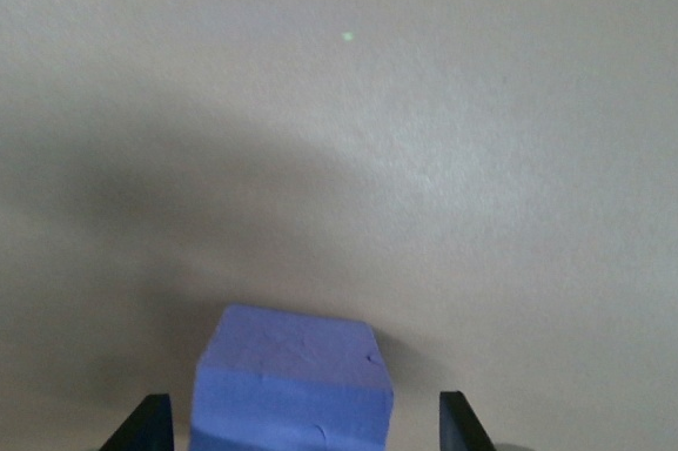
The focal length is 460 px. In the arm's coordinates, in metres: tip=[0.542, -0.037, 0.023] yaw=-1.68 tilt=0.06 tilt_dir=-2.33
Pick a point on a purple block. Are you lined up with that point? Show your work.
Purple block: at (293, 402)
Where the gripper would land: (306, 398)
Error right in the image ≈ -0.004 m
Error up in the image ≈ 0.016 m
Image right, in the arm's axes = (cos(yaw), sin(yaw)) = (cos(-1.68), sin(-1.68)) = (-0.109, -0.994)
Image up, in the arm's axes = (-sin(yaw), cos(yaw)) = (0.994, -0.109)
Move = error right · image right + error up · image up = -0.004 · (-0.109, -0.994) + 0.016 · (0.994, -0.109) = (0.016, 0.002) m
Target = tip + move = (0.542, -0.037) + (0.016, 0.002) = (0.558, -0.035) m
Distance to move = √(0.016² + 0.002²) = 0.016 m
Lined up (within 0.02 m)? 0.016 < 0.02, so yes
